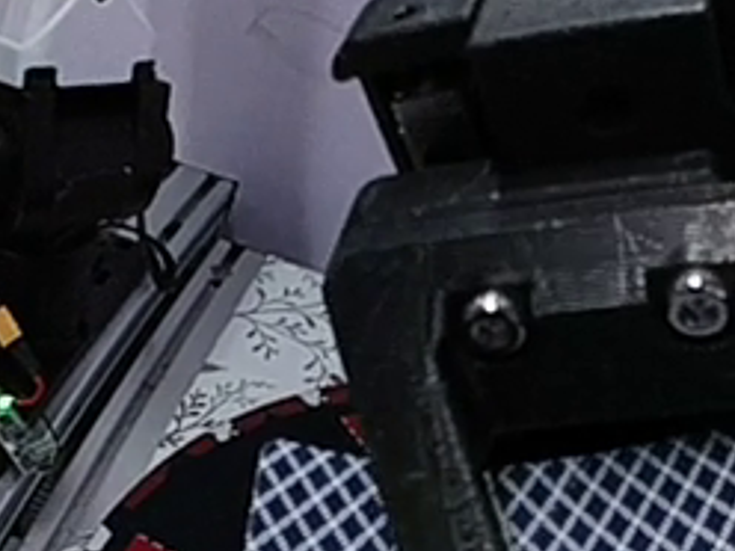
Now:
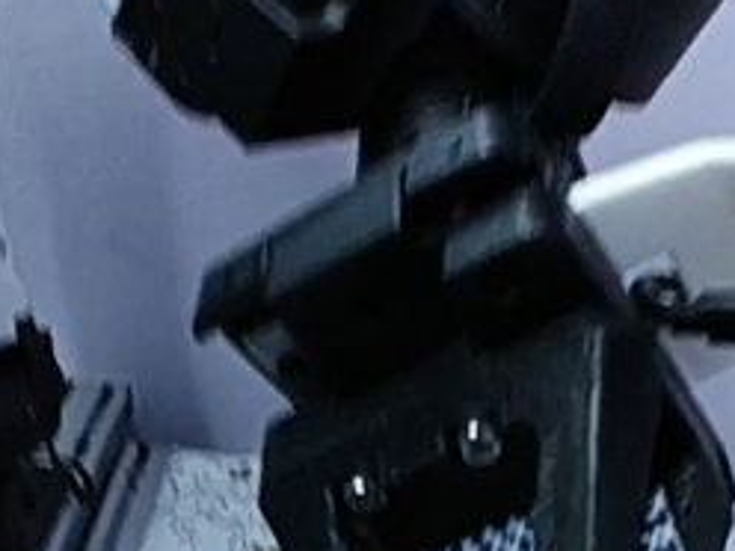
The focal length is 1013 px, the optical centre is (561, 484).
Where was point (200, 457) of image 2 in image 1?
[295, 272]
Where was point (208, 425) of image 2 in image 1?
[309, 241]
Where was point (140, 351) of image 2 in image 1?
[255, 150]
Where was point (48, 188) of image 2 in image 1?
out of view
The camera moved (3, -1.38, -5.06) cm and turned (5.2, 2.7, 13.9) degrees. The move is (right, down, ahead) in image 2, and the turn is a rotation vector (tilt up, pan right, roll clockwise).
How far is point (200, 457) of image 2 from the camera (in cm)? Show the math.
Match in image 1: (295, 272)
Lens distortion: too large to triangulate
Depth ≈ 64.1 cm
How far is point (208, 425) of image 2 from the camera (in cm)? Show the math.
Match in image 1: (309, 241)
Lens distortion: too large to triangulate
Depth ≈ 71.3 cm
